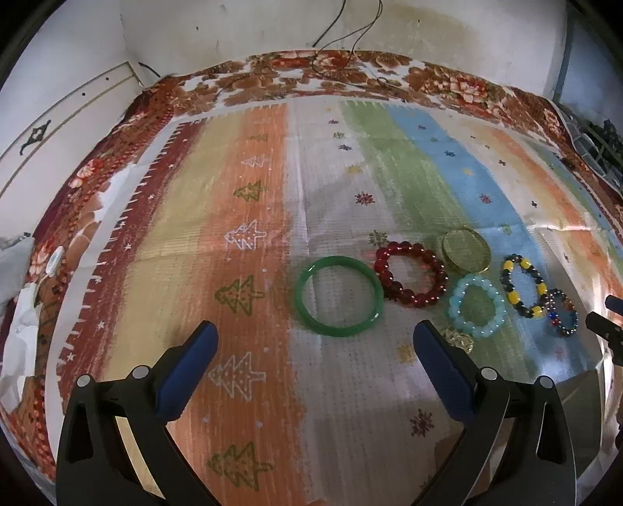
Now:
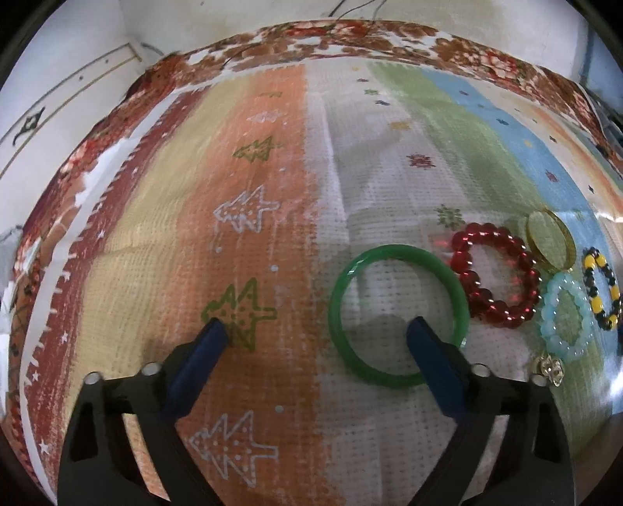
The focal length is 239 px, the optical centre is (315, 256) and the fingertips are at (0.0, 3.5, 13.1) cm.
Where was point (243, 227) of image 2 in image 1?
[244, 247]
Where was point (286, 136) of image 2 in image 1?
[270, 181]
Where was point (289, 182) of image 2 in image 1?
[272, 218]
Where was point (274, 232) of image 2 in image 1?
[264, 250]
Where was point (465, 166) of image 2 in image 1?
[400, 200]
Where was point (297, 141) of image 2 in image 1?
[278, 186]
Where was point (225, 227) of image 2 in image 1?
[233, 246]
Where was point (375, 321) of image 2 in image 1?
[323, 299]
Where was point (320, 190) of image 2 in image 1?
[292, 223]
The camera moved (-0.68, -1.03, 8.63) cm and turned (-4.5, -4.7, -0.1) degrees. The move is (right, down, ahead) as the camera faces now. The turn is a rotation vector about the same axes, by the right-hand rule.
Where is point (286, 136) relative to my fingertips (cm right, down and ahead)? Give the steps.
Same point in image 1: (270, 181)
Lens distortion: too large to triangulate
Depth by eye: about 19.6 cm
Right of the camera: about -2.6 cm
Down from the camera: about -10.9 cm
From the fingertips = (right, down, depth) - fingertips = (-2.6, -10.9, 19.6) - (0.0, 3.5, 13.1) = (-2.6, -14.4, 6.5) cm
Would the fingertips close on that exact spot? no
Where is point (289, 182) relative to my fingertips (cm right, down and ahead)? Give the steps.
Same point in image 1: (272, 218)
Lens distortion: too large to triangulate
Depth by eye: about 16.1 cm
Right of the camera: about -1.8 cm
Down from the camera: about -5.2 cm
From the fingertips = (right, down, depth) - fingertips = (-1.8, -5.2, 16.1) - (0.0, 3.5, 13.1) = (-1.8, -8.7, 3.0) cm
Would the fingertips close on that exact spot? no
